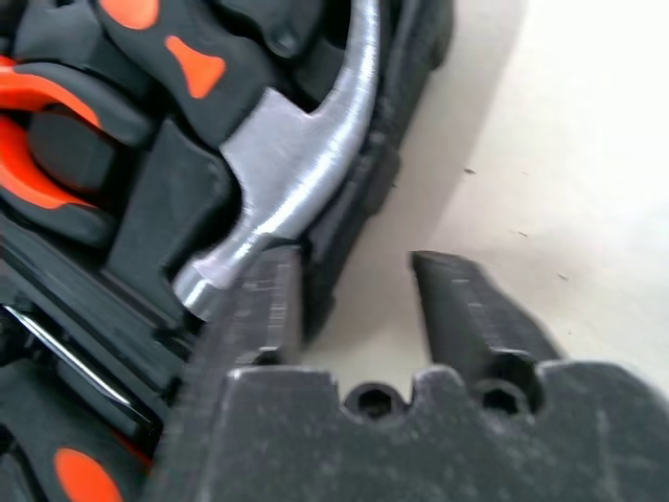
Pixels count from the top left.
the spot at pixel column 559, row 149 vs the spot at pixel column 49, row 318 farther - the spot at pixel column 49, row 318
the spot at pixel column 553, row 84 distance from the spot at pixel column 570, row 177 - 2.6 centimetres
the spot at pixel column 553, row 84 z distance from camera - 11.2 centimetres
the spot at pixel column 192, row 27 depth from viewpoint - 10.4 centimetres
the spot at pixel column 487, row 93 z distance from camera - 11.8 centimetres
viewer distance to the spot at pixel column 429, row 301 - 9.7 centimetres
